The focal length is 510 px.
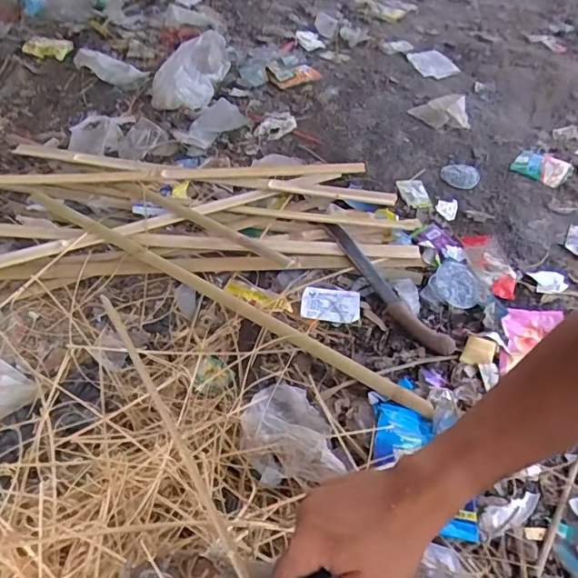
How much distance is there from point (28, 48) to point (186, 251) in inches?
38.78

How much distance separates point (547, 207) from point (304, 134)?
1.906 feet

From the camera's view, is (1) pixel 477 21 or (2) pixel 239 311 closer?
(2) pixel 239 311

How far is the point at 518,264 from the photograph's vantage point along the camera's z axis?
1.00 m

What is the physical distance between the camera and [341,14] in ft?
5.49

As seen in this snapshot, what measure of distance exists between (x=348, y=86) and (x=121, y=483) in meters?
1.12

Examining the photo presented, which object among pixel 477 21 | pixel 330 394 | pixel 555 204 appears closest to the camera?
pixel 330 394

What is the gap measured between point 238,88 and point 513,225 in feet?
2.63

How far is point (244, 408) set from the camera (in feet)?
2.55

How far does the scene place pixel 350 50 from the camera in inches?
60.04

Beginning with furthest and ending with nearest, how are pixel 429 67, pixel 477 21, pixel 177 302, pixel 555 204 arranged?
pixel 477 21 → pixel 429 67 → pixel 555 204 → pixel 177 302

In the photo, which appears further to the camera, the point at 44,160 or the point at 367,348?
the point at 44,160

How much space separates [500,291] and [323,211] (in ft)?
1.30

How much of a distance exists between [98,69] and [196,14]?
17.26 inches

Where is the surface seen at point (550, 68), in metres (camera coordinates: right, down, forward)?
(0.762, -0.643, 1.483)

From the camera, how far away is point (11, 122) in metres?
1.31

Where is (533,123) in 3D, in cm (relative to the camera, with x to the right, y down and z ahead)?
(63.6, -43.1, 132.1)

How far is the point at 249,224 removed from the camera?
3.503 feet

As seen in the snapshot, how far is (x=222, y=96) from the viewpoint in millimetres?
1370

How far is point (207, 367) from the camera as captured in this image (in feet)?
2.76

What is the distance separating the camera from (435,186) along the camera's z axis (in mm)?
1127

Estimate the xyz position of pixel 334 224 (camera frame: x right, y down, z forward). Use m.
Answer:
(0.094, -0.133, 1.042)

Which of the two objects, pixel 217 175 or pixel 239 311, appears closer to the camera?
pixel 239 311
